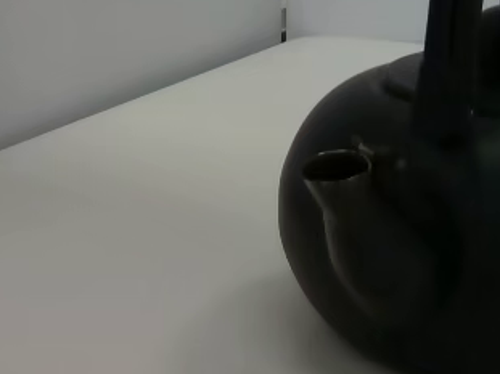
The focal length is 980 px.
<question>Is the spout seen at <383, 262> over 1 centimetre across?</question>
<answer>yes</answer>
<question>Could you work out how the teapot seen at <462, 190> must move to reach the spout seen at <383, 262>, in terms of the camera's left/right, up/down and forward/back? No need to be exact.</question>
<answer>left by 2 centimetres, down by 2 centimetres, back by 1 centimetre</answer>
